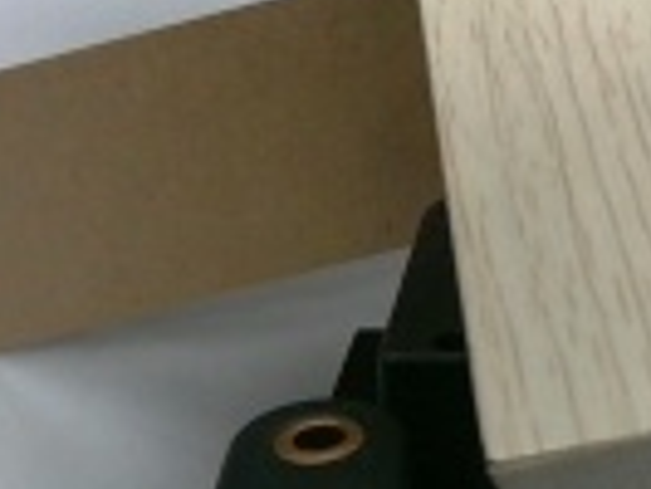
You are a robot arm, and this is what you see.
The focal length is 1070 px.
### depth from camera for the spot at column 119, row 183
Use a full sentence.
The z-distance from the camera to the spot at column 119, row 183 is 24.7 centimetres.

### depth from camera for the spot at column 628, row 398
Use a full sentence.
The z-distance from the camera to the spot at column 628, row 398 is 5.8 centimetres.

### depth from camera for the brown cardboard back stand located at column 129, row 178
Use a full sentence.
The z-distance from the camera to the brown cardboard back stand located at column 129, row 178 is 24.6 centimetres.

### depth from camera for the spot at column 212, row 85
Use a full sentence.
The z-distance from the camera to the spot at column 212, row 85 is 23.5 centimetres.

